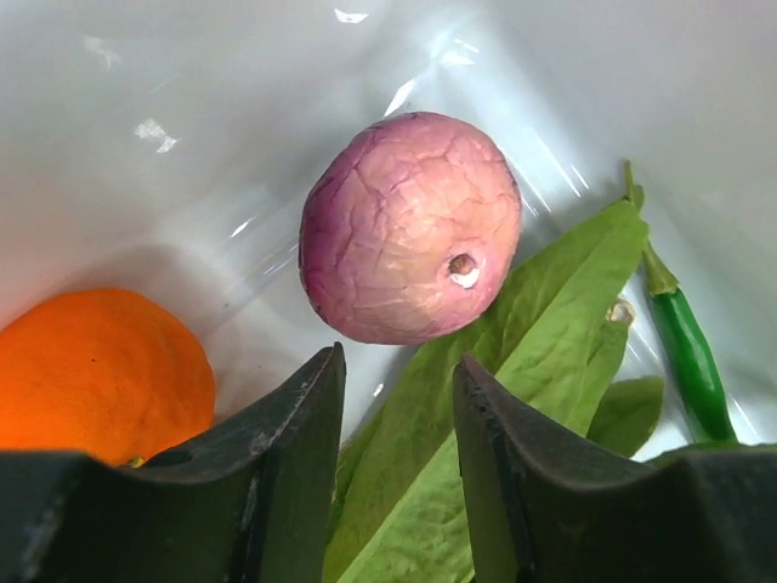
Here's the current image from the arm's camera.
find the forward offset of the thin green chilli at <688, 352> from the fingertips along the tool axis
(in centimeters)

About 3.3cm.

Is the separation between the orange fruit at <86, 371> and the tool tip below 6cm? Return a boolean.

False

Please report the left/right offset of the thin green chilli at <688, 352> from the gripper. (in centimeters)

From here, 11.3cm right.

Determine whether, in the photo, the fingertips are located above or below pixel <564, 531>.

In the photo, the fingertips are above pixel <564, 531>.

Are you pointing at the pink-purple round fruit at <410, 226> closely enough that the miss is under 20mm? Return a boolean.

False

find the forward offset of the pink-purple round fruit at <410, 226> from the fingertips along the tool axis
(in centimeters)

I'd say 2.1cm.

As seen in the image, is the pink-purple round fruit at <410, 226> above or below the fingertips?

In the image, the pink-purple round fruit at <410, 226> is above the fingertips.

